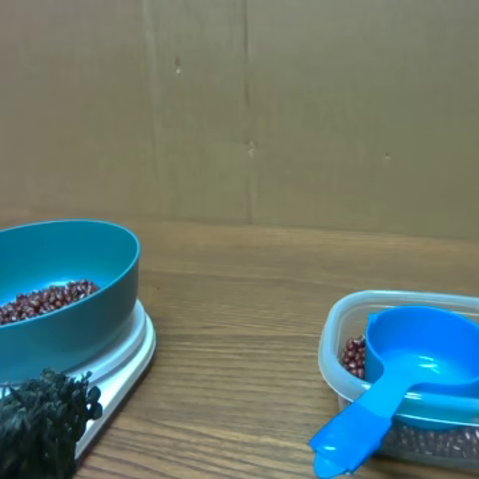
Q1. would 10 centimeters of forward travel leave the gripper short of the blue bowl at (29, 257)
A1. yes

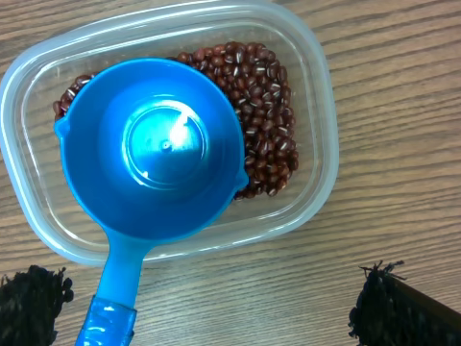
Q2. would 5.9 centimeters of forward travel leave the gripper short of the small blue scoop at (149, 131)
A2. yes

